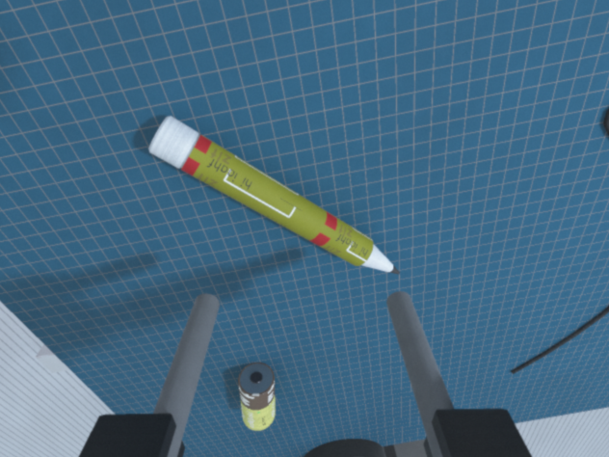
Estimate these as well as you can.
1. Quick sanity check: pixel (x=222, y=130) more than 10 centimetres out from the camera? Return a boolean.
True
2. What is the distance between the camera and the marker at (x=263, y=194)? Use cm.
Roughly 15.3 centimetres.
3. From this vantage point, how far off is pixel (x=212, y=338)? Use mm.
Roughly 232 millimetres.
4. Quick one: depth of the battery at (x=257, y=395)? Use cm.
Roughly 23.0 centimetres.
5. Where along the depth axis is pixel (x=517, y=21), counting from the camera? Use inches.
Roughly 5.4 inches.
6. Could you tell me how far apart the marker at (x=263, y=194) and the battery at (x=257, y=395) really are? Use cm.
Roughly 15.3 centimetres.
